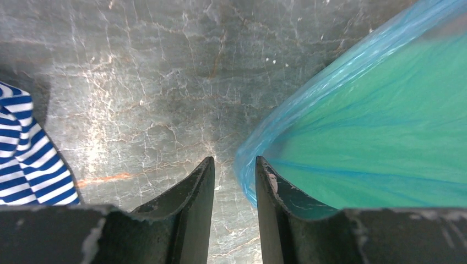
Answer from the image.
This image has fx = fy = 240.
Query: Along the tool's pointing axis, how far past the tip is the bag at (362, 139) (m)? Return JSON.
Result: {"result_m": 0.068}
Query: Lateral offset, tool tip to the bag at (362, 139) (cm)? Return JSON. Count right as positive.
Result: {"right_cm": 13.1}
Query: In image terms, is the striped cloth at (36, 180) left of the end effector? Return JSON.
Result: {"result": true}
